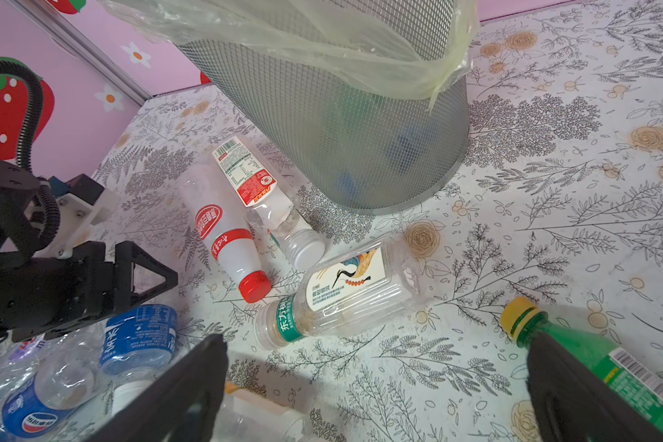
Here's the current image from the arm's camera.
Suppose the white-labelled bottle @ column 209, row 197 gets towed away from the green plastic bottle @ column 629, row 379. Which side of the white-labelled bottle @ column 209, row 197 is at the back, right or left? right
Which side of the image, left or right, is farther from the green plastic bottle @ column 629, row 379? left
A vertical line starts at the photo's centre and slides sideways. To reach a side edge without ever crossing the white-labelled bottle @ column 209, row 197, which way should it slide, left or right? right
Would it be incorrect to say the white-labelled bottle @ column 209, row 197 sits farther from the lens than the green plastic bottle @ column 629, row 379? no
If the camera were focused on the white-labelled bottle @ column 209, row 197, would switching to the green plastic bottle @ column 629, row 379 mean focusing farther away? no
